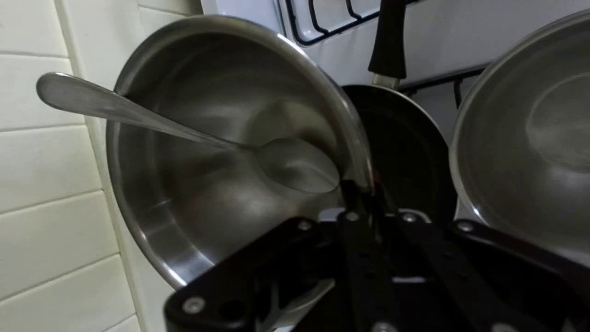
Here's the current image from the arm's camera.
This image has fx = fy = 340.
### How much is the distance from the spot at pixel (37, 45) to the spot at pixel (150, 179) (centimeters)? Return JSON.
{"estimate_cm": 26.4}

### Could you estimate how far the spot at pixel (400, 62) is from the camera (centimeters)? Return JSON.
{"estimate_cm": 38.9}

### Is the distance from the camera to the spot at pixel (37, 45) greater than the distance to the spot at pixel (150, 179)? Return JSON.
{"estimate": true}

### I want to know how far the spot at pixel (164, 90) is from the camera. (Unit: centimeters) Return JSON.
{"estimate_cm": 20.7}

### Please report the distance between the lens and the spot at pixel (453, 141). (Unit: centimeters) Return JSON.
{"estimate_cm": 31.6}

